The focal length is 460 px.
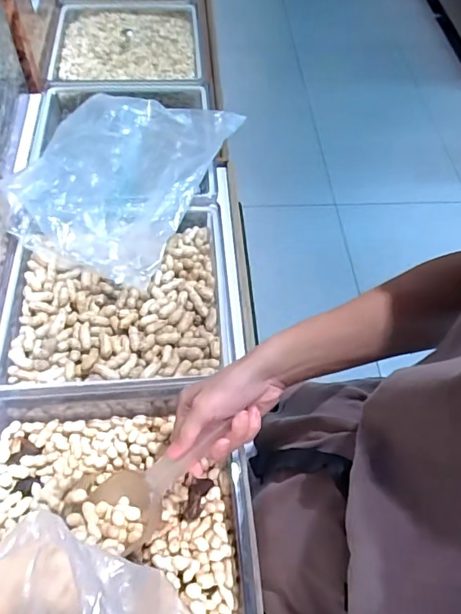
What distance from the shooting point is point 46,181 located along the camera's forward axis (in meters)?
0.597

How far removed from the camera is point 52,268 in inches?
25.37

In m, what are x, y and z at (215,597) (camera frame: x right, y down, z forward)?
(-0.015, 0.294, 0.460)

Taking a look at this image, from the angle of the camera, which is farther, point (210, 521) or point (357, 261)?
point (357, 261)

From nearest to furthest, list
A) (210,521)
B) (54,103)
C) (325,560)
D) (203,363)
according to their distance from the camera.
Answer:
(325,560) < (210,521) < (203,363) < (54,103)

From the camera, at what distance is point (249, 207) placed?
6.598ft

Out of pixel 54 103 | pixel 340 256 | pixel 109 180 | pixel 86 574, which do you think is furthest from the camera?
pixel 340 256

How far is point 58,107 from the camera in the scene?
858mm

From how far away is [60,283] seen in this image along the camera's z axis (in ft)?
2.097

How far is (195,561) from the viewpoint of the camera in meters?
0.464

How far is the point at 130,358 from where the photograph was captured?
58.0cm

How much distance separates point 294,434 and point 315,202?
1703 mm

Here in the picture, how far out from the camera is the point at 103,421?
56.5 centimetres

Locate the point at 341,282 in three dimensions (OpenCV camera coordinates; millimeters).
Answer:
(528, -115, 2187)

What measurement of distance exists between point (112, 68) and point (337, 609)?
3.126ft

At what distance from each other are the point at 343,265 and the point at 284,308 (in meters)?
0.350

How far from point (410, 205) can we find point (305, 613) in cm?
201.8

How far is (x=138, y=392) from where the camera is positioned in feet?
1.759

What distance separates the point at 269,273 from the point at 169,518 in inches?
63.98

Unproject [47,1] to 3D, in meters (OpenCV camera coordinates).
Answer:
(-0.387, -0.647, 0.975)

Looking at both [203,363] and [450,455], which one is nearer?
[450,455]

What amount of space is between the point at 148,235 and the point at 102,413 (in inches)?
10.37

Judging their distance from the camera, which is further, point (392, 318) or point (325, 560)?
point (392, 318)
